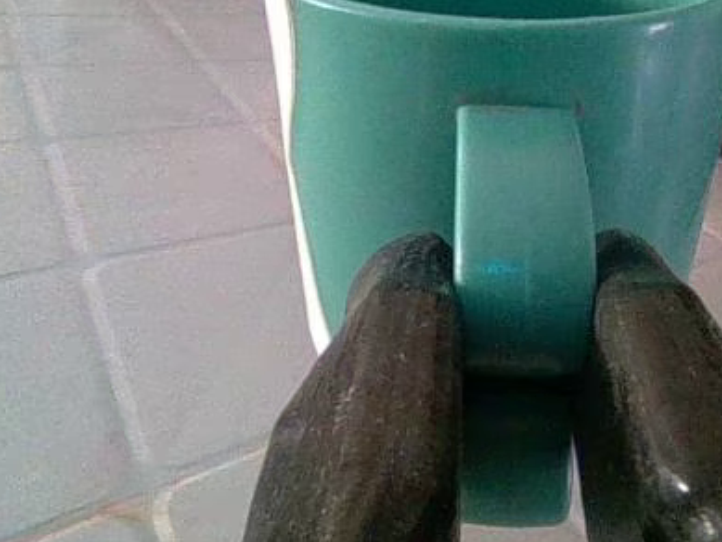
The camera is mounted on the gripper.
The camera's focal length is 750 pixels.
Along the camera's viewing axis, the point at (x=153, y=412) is 23.8 centimetres out.
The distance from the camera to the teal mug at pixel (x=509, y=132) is 9.0 centimetres.
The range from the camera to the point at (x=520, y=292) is 7.5 centimetres.
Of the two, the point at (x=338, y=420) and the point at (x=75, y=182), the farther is the point at (x=75, y=182).
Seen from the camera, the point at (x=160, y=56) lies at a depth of 50.9 centimetres.
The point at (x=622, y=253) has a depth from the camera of 8.0 centimetres.
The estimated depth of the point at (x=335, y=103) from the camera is 11.3 centimetres.
